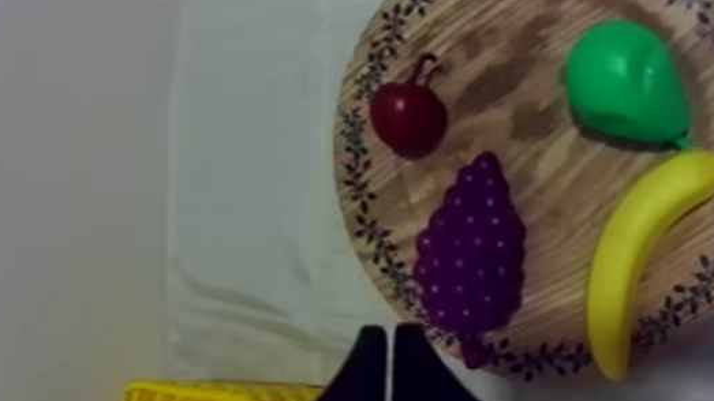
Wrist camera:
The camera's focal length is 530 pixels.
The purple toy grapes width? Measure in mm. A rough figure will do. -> 68
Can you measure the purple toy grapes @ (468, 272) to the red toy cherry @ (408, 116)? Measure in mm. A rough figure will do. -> 112
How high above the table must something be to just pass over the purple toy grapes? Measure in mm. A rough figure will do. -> 55
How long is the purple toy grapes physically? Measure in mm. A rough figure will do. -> 132
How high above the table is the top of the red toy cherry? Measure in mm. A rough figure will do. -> 48
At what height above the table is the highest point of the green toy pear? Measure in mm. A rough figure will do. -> 63
